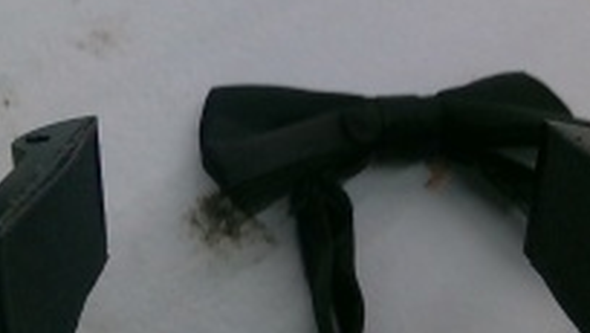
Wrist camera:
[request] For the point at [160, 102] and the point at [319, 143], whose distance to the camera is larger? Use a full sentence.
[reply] Of the point at [160, 102] and the point at [319, 143], the one sitting further away is the point at [160, 102].
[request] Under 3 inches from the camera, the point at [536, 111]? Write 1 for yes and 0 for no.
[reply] 0
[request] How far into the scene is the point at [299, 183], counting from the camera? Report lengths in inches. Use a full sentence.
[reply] The point at [299, 183] lies at roughly 6 inches from the camera.
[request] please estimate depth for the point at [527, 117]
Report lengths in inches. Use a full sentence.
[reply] The point at [527, 117] lies at roughly 6 inches from the camera.
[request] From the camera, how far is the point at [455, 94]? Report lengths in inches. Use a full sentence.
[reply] In camera coordinates, the point at [455, 94] has a depth of 7 inches.
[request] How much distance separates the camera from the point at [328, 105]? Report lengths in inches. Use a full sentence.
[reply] The photo places the point at [328, 105] at a depth of 7 inches.
